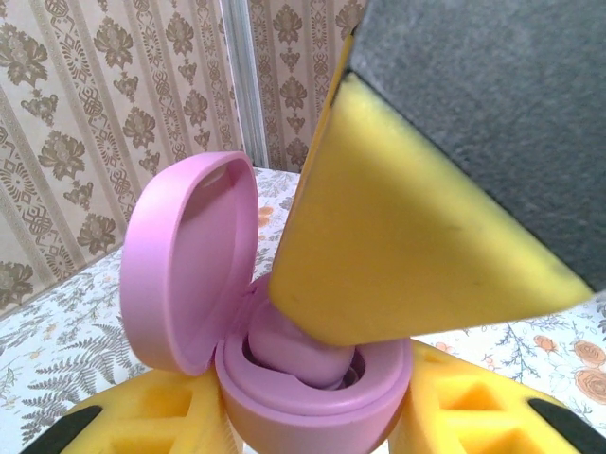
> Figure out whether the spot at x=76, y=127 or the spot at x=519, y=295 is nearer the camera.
the spot at x=519, y=295
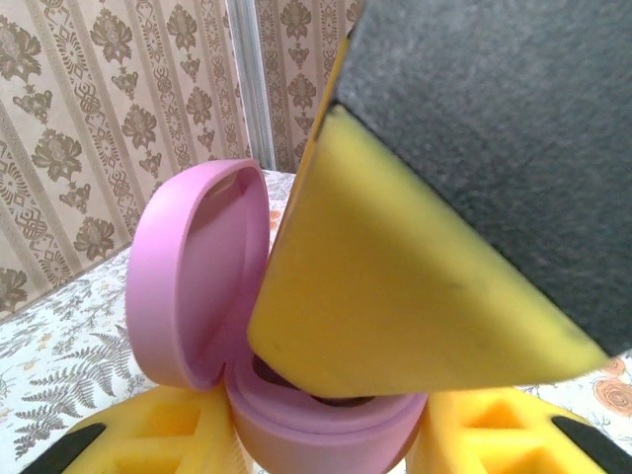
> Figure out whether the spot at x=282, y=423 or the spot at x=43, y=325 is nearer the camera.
the spot at x=282, y=423
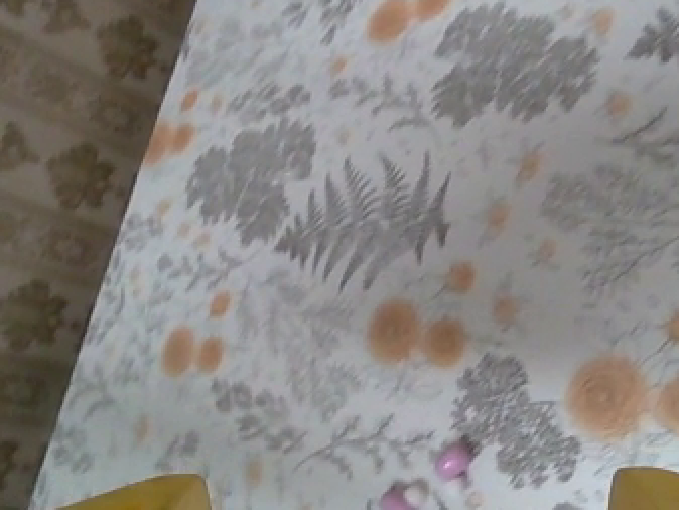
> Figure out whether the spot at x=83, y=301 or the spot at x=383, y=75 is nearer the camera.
the spot at x=383, y=75
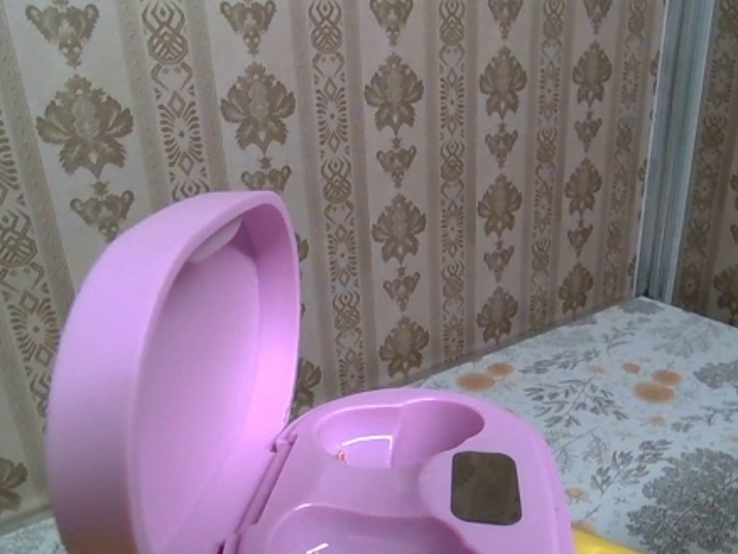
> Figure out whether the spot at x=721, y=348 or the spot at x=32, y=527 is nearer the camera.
the spot at x=32, y=527
